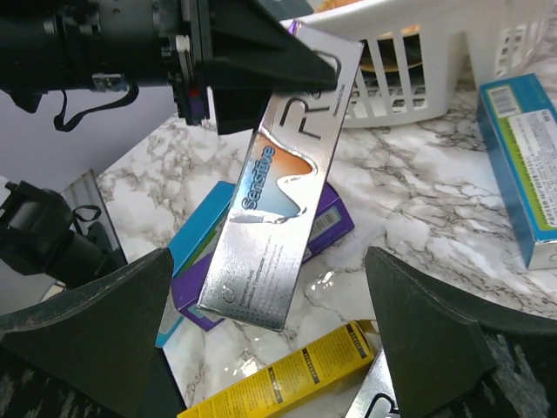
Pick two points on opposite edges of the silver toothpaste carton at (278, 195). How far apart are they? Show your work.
Physical size ≈ 18.1 cm
Endpoints: (238, 320), (330, 36)
Apparent size = √((330 − 238)² + (320 − 36)²) = 299 px
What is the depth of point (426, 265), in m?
0.294
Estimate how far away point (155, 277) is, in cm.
12.9
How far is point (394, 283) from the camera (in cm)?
11.1
